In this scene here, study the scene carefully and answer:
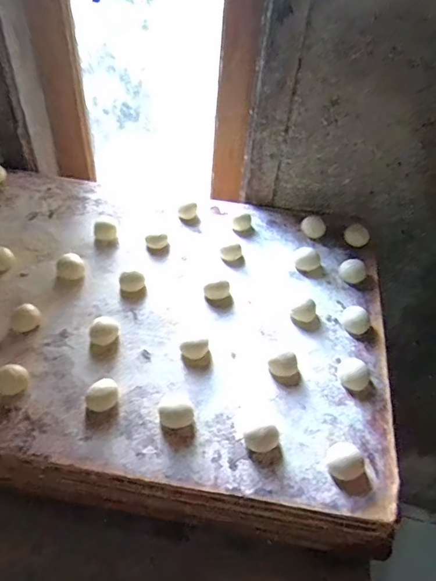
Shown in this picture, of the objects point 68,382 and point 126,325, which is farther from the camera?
point 126,325

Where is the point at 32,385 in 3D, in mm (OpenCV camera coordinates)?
(-195, 100, 484)

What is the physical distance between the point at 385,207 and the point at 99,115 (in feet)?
1.614

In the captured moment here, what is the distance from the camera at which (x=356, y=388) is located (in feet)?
1.622

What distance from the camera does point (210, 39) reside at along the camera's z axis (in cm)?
65.2

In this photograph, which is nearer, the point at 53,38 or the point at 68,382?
the point at 68,382

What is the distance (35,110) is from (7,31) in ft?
0.376

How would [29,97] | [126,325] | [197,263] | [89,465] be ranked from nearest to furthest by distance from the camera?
[89,465] < [126,325] < [197,263] < [29,97]

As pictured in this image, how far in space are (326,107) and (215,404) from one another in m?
0.402

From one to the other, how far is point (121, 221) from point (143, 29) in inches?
11.02

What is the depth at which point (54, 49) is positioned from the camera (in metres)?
0.672

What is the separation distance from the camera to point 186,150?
0.784m

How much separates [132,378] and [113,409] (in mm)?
40

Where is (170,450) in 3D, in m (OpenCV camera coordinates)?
(-0.046, 0.156, 0.448)

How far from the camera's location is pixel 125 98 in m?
0.742

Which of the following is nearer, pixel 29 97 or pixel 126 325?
pixel 126 325

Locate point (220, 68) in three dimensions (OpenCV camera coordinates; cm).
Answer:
(0.3, -32.4, 66.9)

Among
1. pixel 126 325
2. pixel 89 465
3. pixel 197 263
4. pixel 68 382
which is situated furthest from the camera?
pixel 197 263

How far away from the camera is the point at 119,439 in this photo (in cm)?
45.4

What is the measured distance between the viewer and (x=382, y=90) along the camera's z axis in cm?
57.0

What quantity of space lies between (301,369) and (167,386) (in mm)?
150

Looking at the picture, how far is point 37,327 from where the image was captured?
0.532 metres

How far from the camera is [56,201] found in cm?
68.7
